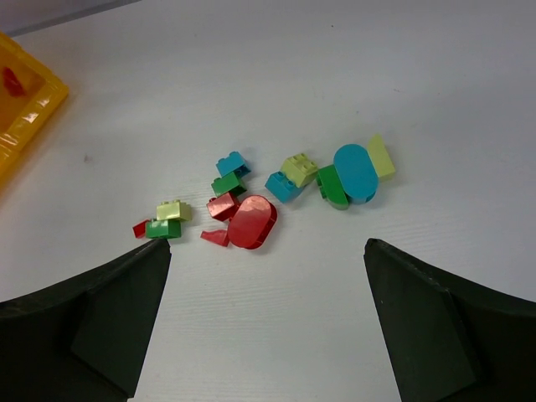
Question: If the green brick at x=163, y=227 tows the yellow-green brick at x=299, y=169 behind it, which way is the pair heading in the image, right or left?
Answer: left

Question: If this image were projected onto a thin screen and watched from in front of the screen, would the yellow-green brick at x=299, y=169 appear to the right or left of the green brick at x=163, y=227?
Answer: right

